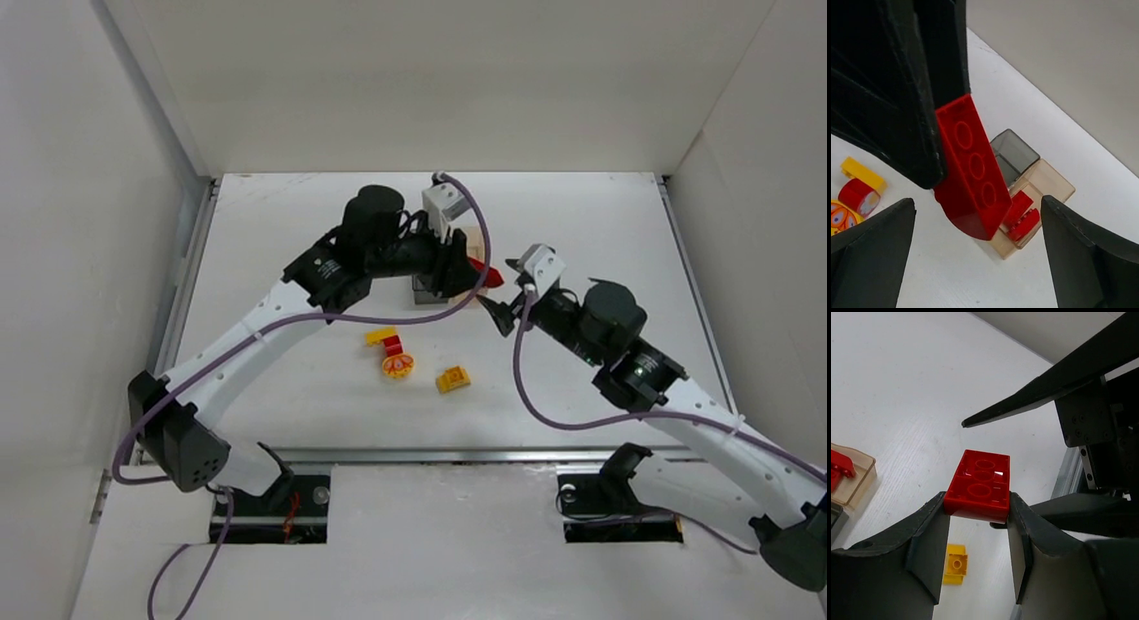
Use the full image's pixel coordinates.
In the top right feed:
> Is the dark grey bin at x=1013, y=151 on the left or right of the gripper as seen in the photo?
Right.
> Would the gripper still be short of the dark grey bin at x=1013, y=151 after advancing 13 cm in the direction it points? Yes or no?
Yes.
